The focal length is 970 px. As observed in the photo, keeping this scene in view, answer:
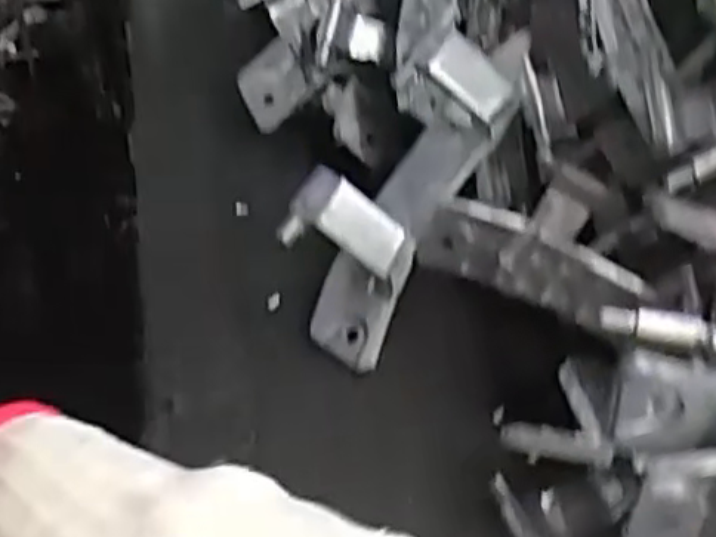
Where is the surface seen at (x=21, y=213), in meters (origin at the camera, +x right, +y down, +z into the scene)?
(-0.286, -0.048, 0.835)

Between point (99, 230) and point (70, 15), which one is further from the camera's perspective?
point (99, 230)

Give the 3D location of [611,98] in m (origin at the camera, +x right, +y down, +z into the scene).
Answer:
(0.098, -0.065, 0.364)

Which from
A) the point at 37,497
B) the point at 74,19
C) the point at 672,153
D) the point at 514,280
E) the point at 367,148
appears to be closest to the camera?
the point at 37,497

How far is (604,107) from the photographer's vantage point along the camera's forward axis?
36.9 cm

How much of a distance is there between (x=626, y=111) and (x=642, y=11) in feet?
0.15

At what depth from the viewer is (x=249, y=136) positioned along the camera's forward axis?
448 mm

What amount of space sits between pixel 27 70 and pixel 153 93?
27.6cm

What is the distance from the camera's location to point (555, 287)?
0.36 metres

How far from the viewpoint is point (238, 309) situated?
0.41m

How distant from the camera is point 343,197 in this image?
0.35m

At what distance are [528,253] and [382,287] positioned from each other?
0.185 feet

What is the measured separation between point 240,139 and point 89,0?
0.35 m

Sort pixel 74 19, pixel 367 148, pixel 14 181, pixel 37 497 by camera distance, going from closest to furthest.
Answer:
pixel 37 497, pixel 367 148, pixel 74 19, pixel 14 181

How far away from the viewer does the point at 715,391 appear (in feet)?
0.83

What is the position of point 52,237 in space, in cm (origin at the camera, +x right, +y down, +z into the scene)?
(-26.4, -2.8, 85.1)

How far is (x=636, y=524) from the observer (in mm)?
260

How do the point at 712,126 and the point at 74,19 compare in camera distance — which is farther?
the point at 74,19

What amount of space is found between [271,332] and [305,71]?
0.398 ft

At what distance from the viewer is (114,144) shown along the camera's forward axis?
79.3cm

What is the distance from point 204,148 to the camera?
1.554 ft
